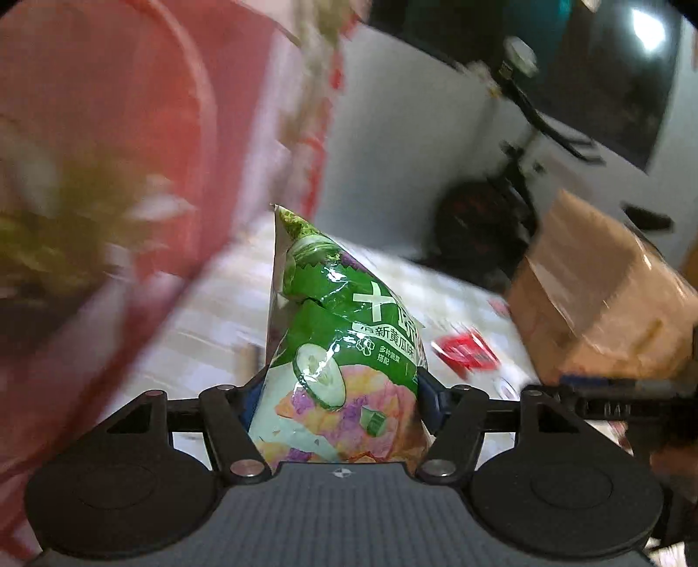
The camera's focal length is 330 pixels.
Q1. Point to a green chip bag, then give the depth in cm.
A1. (x=340, y=349), 12 cm

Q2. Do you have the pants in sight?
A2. Nope.

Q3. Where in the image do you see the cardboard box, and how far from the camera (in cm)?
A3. (x=602, y=305), 28 cm

